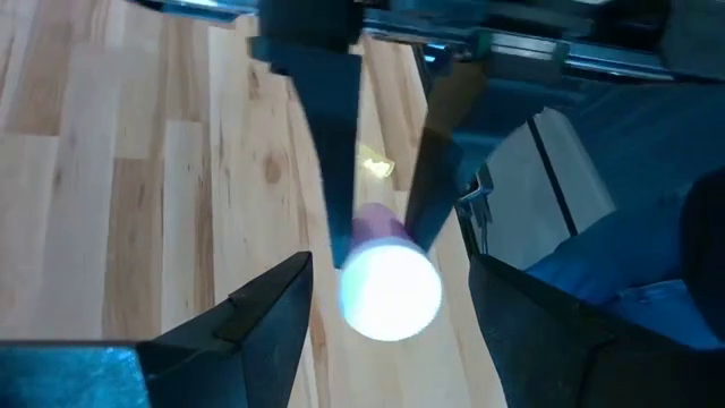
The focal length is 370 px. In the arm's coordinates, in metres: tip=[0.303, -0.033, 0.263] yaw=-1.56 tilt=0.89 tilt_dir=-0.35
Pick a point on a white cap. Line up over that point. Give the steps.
White cap: at (391, 288)
Where the gripper would land: (398, 271)
Error right in the image ≈ -0.003 m
Error up in the image ≈ -0.006 m
Image right, in the arm's axes = (cos(yaw), sin(yaw)) = (cos(-1.56), sin(-1.56)) = (0.011, -1.000)
Image up, in the arm's axes = (-sin(yaw), cos(yaw)) = (1.000, 0.011)
Move = error right × image right + error up × image up = -0.003 × (0.011, -1.000) + (-0.006) × (1.000, 0.011) = (-0.006, 0.003) m
New position = tip + move = (0.303, -0.033) + (-0.006, 0.003) = (0.297, -0.030) m
Length of the move = √((-0.006)² + 0.003²) = 0.007 m
Lined up already (within 0.02 m)? 0.007 < 0.02, so yes
